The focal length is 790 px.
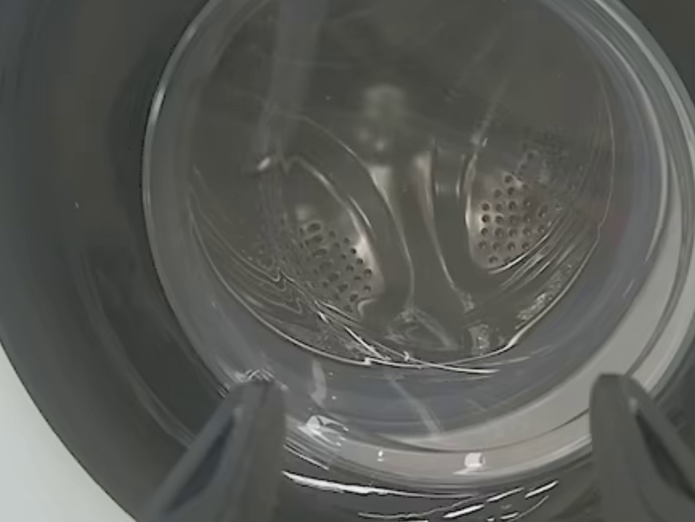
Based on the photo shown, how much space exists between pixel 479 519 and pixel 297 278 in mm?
183

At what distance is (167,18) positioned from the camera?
401 millimetres

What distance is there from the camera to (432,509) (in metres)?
0.462

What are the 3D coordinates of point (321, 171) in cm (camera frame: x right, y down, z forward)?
(-1.4, -5.4, 47.3)

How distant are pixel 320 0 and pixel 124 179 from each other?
0.144m

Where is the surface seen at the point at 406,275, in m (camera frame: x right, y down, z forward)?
(0.039, 0.009, 0.496)

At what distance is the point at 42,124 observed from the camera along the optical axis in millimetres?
411

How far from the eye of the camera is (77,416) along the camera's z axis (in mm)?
461

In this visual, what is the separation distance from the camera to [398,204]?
1.577ft

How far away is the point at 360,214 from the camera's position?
48.3 centimetres

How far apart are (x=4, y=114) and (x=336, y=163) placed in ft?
0.576

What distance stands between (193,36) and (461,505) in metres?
0.302

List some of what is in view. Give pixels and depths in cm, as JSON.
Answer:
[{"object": "steel drum", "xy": [403, 227], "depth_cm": 48.5}]

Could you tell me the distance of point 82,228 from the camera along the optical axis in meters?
0.444

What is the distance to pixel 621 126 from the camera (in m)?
0.423
